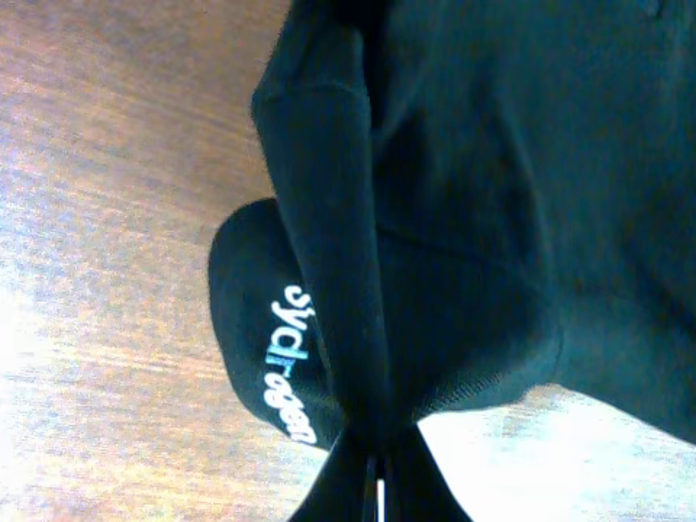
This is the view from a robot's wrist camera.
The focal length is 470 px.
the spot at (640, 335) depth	25.3 cm.
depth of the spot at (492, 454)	27.0 cm.
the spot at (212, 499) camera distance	23.9 cm.
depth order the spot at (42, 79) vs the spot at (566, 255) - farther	The spot at (566, 255).
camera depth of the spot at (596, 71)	21.7 cm.
